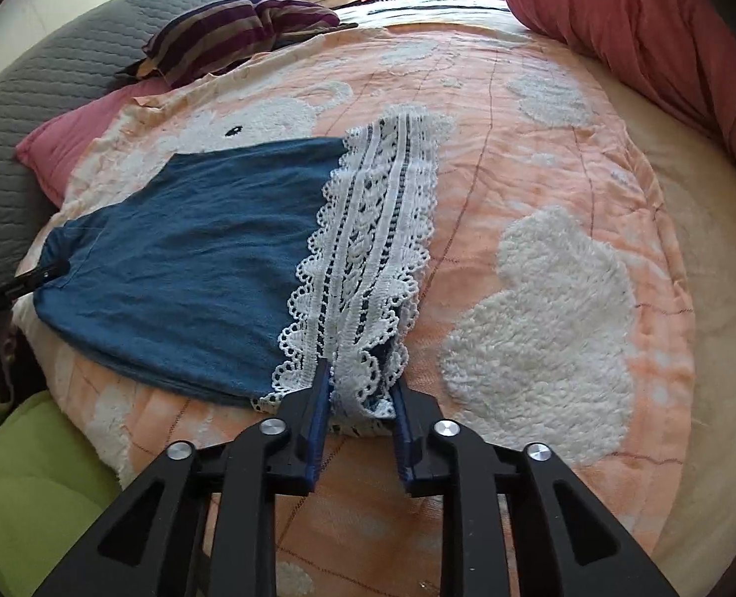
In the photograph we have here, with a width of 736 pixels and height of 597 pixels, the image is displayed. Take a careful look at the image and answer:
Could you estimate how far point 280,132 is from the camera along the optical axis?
0.967 ft

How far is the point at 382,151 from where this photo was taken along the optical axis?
0.610ft

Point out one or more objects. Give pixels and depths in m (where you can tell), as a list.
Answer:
- lace cuff (376, 228)
- grey headboard (23, 80)
- pants (197, 258): 0.180 m
- green sleeve (23, 477)

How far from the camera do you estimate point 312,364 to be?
123 mm

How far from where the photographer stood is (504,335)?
0.12m

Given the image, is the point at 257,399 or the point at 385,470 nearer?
the point at 385,470

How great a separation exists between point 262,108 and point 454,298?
39.8 centimetres

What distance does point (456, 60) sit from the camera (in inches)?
12.93

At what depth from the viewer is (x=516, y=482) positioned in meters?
0.06

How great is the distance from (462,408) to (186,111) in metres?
0.74

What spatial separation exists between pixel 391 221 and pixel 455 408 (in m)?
0.09

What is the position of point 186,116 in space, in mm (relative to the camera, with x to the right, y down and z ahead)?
(-379, -388, 480)

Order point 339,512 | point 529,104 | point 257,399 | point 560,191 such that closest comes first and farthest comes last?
point 339,512 < point 257,399 < point 560,191 < point 529,104

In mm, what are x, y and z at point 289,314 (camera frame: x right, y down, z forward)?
(-37, 8, 141)

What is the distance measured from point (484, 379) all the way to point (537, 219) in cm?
9.6

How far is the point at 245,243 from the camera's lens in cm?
17.6

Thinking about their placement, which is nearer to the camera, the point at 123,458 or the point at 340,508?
the point at 340,508

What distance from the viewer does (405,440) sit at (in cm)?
7.5
